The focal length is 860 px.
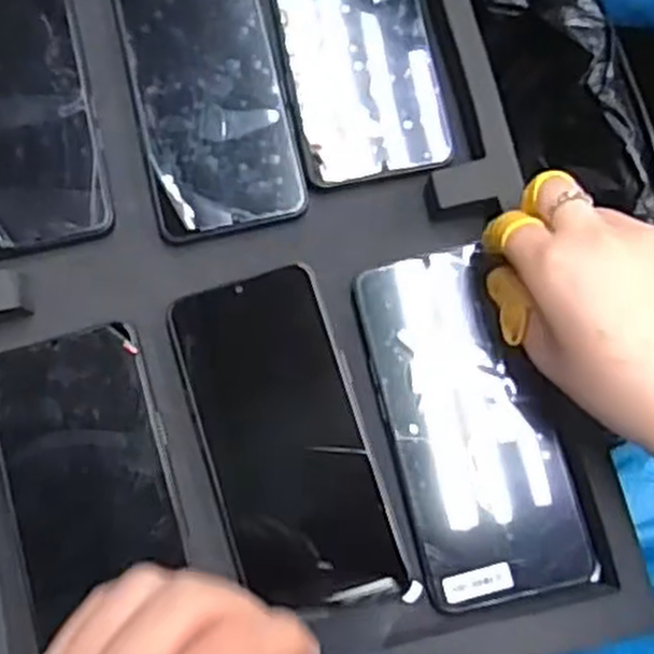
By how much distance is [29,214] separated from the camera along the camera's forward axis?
0.421m

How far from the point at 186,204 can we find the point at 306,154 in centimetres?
6.8

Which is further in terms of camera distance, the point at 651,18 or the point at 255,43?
the point at 651,18

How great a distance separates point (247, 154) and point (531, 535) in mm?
229

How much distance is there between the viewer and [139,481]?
407 mm

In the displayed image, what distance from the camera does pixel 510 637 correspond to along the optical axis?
389 millimetres

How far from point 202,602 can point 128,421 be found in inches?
7.40

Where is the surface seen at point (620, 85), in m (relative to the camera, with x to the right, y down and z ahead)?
(0.175, -0.144, 0.510)

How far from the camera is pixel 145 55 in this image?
43.7 centimetres

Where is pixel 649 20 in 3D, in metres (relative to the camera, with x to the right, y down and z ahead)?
(0.232, -0.221, 0.615)

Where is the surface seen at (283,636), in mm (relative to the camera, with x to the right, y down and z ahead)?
(-12, 81, 231)

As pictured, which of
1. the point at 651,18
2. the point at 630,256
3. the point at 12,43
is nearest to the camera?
the point at 630,256

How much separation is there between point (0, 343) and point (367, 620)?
0.216 m

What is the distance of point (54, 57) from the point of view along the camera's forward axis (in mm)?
434

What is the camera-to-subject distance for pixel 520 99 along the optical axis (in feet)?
1.925

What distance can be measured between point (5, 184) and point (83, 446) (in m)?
0.137

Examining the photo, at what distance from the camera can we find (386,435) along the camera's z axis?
0.415m

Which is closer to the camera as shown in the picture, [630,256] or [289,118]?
[630,256]

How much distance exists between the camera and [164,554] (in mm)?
404

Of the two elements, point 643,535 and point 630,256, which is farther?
point 643,535

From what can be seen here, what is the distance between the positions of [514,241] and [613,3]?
0.328m

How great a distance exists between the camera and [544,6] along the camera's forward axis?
52.3cm

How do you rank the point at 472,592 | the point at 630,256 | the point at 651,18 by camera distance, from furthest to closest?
the point at 651,18
the point at 472,592
the point at 630,256
